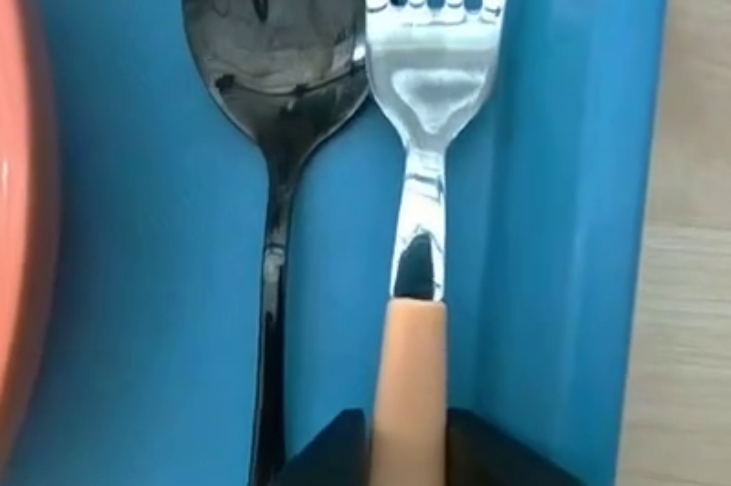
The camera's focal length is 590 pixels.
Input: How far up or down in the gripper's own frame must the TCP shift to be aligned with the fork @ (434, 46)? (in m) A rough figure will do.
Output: Move the gripper 0.07 m up.
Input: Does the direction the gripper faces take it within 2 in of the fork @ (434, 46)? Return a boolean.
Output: False
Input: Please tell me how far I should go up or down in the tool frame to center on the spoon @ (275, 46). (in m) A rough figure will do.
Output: It's 0.07 m up in the gripper's frame.
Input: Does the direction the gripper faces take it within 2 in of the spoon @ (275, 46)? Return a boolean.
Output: False
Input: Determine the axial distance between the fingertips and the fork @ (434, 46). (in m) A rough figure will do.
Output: The fork @ (434, 46): 0.01 m.
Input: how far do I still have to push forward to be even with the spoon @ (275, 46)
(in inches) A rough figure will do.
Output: 1 in in the pointing direction.
